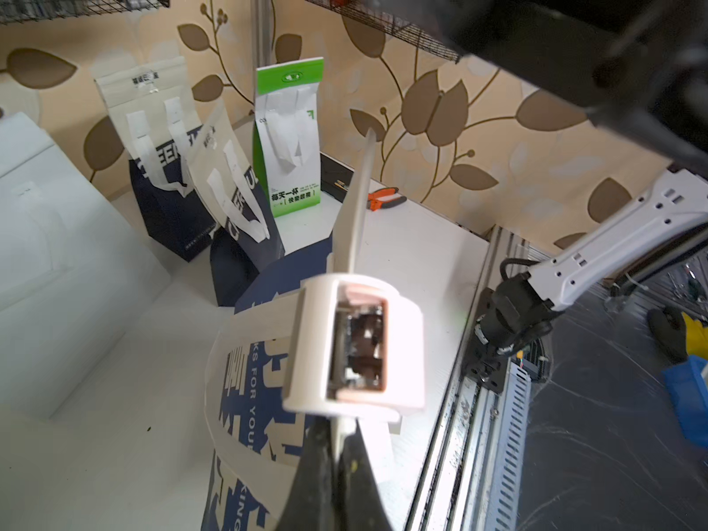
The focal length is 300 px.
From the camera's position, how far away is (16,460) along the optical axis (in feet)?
1.038

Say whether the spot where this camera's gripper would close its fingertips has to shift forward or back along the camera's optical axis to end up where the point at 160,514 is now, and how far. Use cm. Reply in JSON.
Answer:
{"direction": "forward", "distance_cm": 22.8}

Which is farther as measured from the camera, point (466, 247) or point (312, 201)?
point (466, 247)

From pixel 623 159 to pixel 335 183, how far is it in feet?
1.822

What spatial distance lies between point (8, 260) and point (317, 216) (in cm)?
46.9

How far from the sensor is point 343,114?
0.784m

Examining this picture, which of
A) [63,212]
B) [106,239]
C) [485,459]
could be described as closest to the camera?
[63,212]

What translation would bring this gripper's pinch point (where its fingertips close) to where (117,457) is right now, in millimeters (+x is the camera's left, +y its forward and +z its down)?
(281, 245, 168)

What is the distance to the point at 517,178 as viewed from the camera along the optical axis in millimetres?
689

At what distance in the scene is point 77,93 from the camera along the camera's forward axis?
454mm

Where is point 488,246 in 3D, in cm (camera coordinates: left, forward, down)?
(-31.1, 71.8, -4.2)

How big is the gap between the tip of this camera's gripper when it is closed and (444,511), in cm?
40.8

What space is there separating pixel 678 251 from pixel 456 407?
1.763 feet

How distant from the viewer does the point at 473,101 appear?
25.11 inches

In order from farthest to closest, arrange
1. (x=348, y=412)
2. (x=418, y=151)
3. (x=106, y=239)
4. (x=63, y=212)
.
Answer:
(x=418, y=151)
(x=106, y=239)
(x=63, y=212)
(x=348, y=412)

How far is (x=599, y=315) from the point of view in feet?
2.177

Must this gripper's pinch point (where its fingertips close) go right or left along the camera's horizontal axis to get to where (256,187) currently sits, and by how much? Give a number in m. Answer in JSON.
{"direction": "left", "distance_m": 0.140}

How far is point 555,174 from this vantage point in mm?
652

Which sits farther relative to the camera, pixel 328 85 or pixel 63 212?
pixel 328 85

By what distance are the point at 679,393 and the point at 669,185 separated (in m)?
0.423

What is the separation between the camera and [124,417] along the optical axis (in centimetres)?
36.4

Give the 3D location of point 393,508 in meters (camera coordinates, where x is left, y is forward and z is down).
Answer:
(-0.048, 0.382, 0.290)

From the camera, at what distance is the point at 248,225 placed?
393mm

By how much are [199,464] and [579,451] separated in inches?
21.86

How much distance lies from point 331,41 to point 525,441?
83.3 cm

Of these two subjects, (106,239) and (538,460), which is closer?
(106,239)

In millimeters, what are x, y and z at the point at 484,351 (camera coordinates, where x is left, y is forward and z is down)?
(-225, 533, 140)
